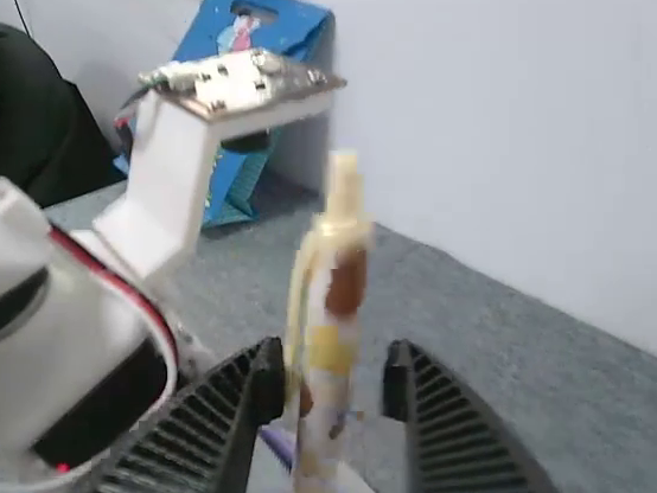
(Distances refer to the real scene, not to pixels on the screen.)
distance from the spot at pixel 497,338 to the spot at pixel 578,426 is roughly 97 millimeters
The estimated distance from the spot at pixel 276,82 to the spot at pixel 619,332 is 448 millimeters.
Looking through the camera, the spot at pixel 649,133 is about 394 millimeters away.
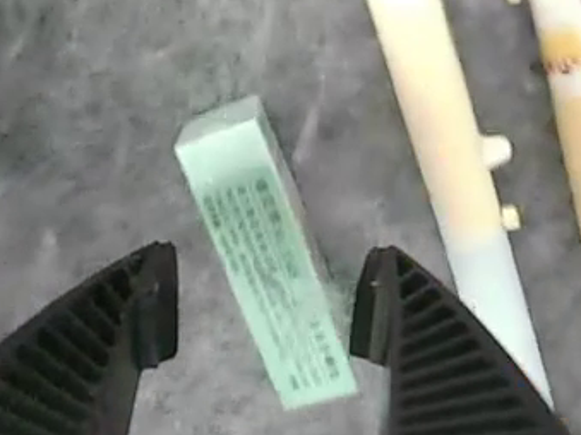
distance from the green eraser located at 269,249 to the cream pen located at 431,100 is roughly 40 millimeters
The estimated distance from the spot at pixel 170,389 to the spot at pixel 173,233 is 37 millimeters.
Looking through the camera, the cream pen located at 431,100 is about 141 millimeters away.
